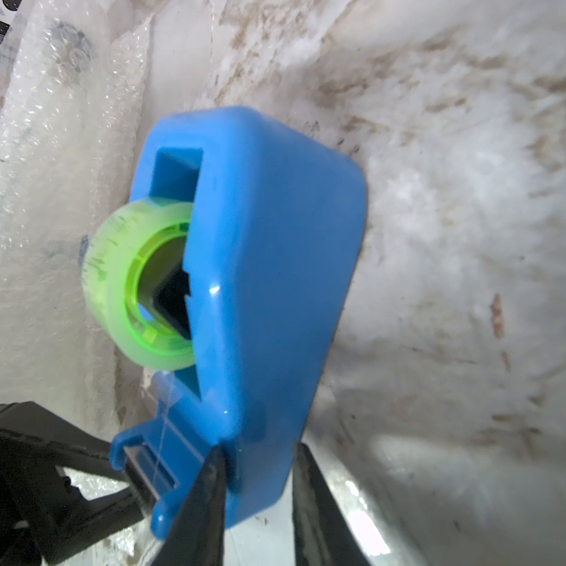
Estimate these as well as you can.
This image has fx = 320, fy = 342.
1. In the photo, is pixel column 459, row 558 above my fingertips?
no
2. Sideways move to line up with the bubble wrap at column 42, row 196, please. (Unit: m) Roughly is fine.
0.13 m to the left
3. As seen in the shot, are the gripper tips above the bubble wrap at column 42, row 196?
no
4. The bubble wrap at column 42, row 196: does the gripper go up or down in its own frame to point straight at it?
up
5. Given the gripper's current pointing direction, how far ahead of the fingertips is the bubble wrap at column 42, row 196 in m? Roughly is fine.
0.12 m
